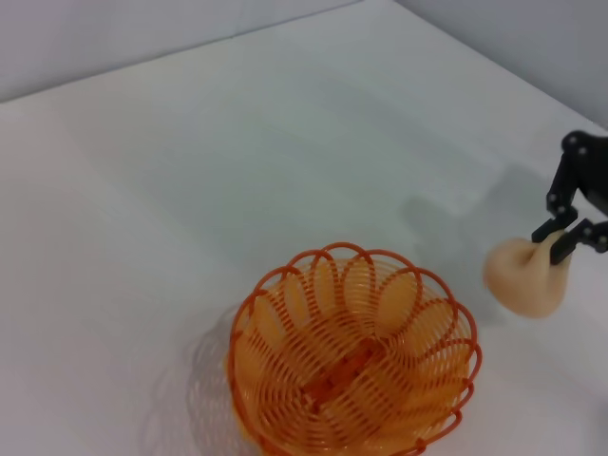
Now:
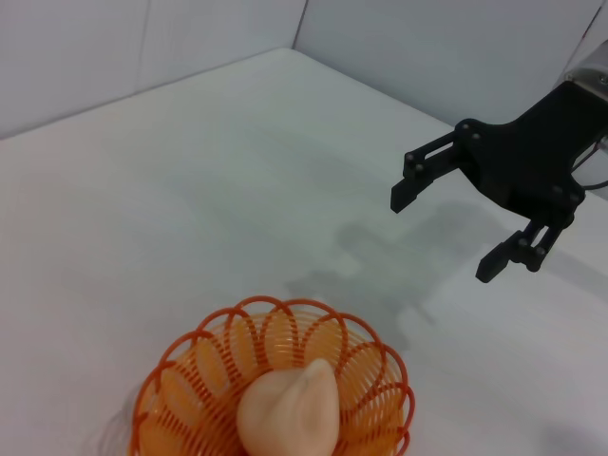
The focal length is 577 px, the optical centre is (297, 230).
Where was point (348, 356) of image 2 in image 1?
[420, 309]
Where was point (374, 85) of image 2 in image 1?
[474, 41]
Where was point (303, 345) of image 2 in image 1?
[379, 293]
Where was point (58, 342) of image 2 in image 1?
[162, 262]
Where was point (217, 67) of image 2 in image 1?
[316, 13]
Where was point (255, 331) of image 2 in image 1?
[336, 274]
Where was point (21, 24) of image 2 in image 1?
out of view
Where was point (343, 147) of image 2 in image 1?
[435, 105]
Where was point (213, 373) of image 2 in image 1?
[296, 307]
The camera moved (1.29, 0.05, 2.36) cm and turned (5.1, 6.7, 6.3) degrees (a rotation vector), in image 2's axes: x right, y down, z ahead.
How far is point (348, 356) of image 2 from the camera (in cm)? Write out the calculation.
In image 1: (420, 309)
Lens distortion: small
With the camera's turn undone = (420, 309) rotated by (-5.1, -6.7, -6.3) degrees = (363, 350)
Shift in x = 363 - 348 = 15 px
Pixels from centre = 363 - 297 = 66 px
Depth = (focal length * move right - pixels from centre * move ahead) / shift = (577 * 1.29 - 66 * 2.36) / 15 = (744.33 - 155.76) / 15 = 588.57 / 15 = 39.2 cm
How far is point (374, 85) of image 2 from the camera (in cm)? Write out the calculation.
In image 1: (474, 41)
Lens distortion: small
With the camera's turn undone = (474, 41) rotated by (-5.1, -6.7, -6.3) degrees = (381, 87)
Shift in x = 381 - 374 = 7 px, too small to triangulate
Depth by eye: about 90.0 cm
